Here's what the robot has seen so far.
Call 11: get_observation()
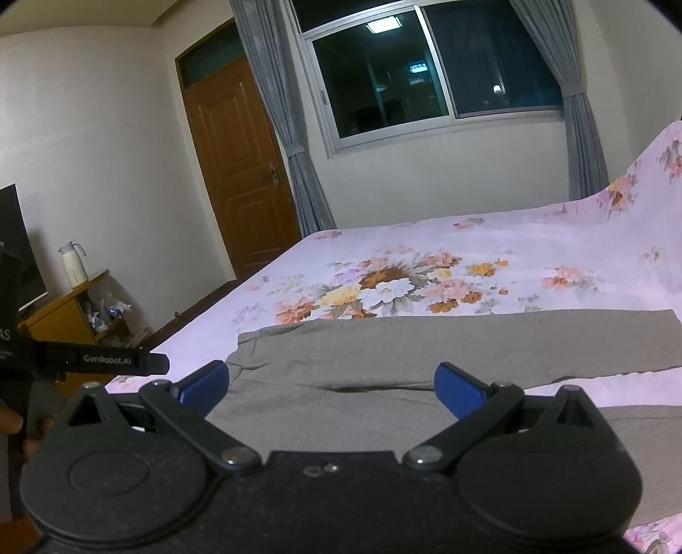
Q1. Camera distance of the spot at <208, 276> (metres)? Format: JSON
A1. {"result_m": 2.70}

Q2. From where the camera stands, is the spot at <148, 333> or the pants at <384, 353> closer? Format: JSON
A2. {"result": "pants at <384, 353>"}

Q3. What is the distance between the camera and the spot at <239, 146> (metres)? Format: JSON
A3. {"result_m": 2.28}

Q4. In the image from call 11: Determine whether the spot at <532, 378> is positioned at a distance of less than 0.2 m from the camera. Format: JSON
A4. {"result": false}

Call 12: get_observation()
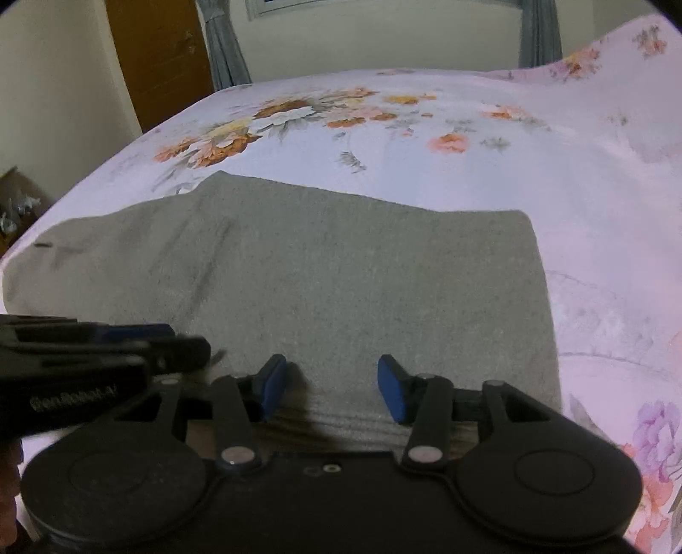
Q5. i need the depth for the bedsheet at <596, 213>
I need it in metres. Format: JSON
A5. {"result_m": 0.23}

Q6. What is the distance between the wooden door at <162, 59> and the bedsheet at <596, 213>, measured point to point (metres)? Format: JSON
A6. {"result_m": 2.58}

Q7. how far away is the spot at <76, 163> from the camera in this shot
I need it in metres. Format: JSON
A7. {"result_m": 1.59}

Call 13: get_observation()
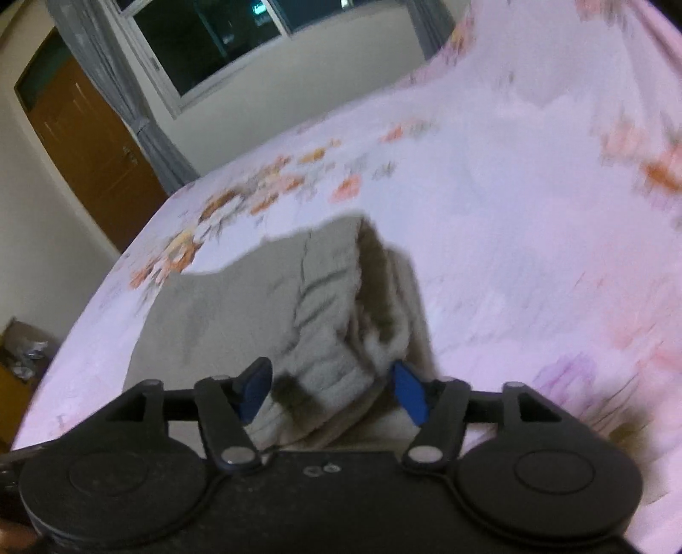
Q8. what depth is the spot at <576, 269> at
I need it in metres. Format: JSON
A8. {"result_m": 0.18}

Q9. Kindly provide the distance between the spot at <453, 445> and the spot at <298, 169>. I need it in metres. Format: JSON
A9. {"result_m": 0.65}

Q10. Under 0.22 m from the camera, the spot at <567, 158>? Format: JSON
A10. {"result": false}

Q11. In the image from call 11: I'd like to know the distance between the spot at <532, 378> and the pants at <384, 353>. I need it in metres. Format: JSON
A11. {"result_m": 0.24}

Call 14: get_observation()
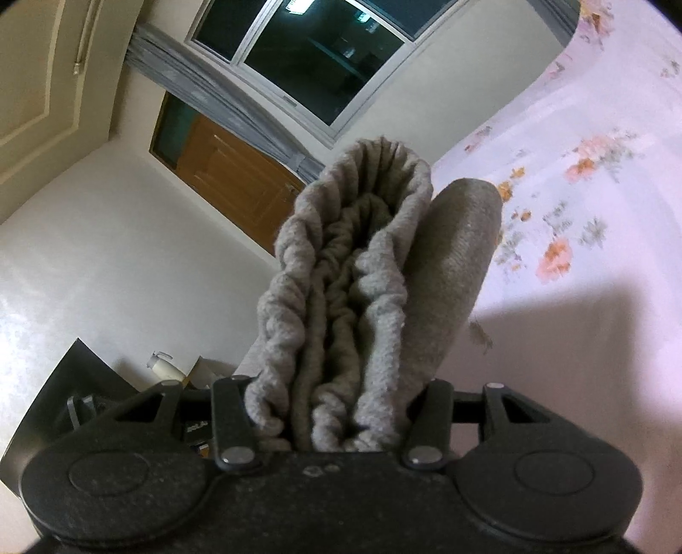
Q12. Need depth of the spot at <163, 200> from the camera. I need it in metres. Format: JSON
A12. {"result_m": 2.51}

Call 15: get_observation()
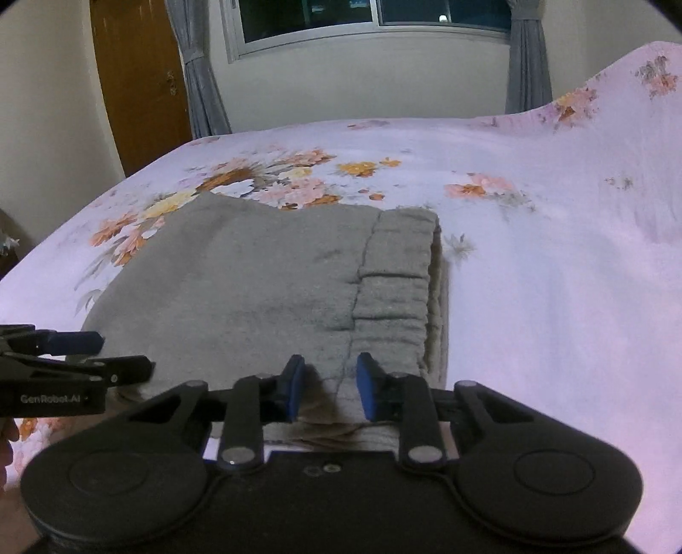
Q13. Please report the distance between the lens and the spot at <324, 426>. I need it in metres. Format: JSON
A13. {"result_m": 0.14}

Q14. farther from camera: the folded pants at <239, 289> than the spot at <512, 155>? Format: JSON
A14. {"result": false}

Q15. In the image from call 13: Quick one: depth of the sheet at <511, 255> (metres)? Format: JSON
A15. {"result_m": 0.23}

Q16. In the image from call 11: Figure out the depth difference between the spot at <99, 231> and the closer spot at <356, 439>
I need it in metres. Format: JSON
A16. {"result_m": 1.37}

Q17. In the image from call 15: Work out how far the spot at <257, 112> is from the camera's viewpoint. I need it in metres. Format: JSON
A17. {"result_m": 1.68}

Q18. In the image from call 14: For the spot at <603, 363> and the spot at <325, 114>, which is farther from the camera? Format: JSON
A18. {"result": "spot at <325, 114>"}

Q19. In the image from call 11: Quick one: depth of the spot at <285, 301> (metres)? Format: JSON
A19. {"result_m": 0.88}

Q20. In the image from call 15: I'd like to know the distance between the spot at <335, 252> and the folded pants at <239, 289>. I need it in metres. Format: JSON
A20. {"result_m": 0.08}

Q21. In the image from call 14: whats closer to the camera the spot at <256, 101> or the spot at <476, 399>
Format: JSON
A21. {"result": "spot at <476, 399>"}

